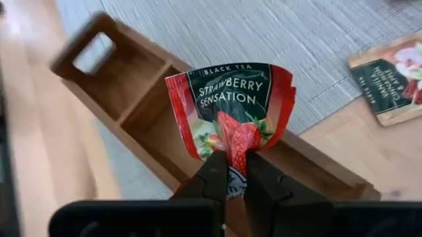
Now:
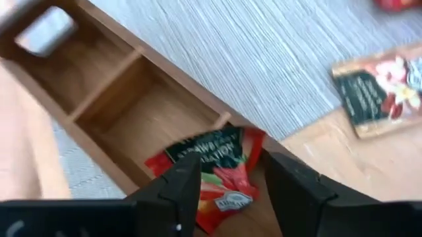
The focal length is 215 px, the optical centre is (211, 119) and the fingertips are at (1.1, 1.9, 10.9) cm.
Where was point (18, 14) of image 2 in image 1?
[75, 41]
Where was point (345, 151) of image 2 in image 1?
[367, 140]
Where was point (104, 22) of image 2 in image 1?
[139, 41]
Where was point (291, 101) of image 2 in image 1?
[310, 96]
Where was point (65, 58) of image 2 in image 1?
[109, 74]
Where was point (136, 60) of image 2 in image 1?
[167, 71]
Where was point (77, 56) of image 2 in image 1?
[117, 72]
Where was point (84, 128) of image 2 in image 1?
[128, 132]
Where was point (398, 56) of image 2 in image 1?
[418, 42]
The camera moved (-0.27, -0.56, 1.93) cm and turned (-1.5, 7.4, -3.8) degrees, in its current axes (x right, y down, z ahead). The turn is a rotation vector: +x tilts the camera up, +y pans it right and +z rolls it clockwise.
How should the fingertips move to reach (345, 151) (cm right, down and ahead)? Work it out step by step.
In image 1: (367, 140)
Lens distortion: small, but the parallax is too slight for a reliable depth
Estimated depth ≈ 16.2 cm
Right of the camera = (x - centre x) · depth / focal length = (345 - 211) · 16.2 / 215 = 10.1 cm
Down from the camera = (y - centre y) · depth / focal length = (151 - 119) · 16.2 / 215 = 2.4 cm
From the fingertips = (right, down, depth) - fingertips = (10.1, 2.4, 16.2) - (1.1, 1.9, 10.9) = (9.0, 0.5, 5.3) cm
Is that point where the fingertips would close? no
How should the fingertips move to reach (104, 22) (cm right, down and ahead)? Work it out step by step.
In image 1: (139, 41)
Lens distortion: small
Without the rotation = (139, 41) rotated by (1.5, -7.4, 3.8) degrees = (112, 24)
Parallax in x = 112 - 104 = 8 px, too small to triangulate
Estimated depth ≈ 15.9 cm
Right of the camera ≈ -8.0 cm
Down from the camera ≈ -7.4 cm
From the fingertips = (right, down, depth) - fingertips = (-8.0, -7.4, 15.9) - (1.1, 1.9, 10.9) = (-9.1, -9.3, 5.0) cm
Is that point where the fingertips would close? no
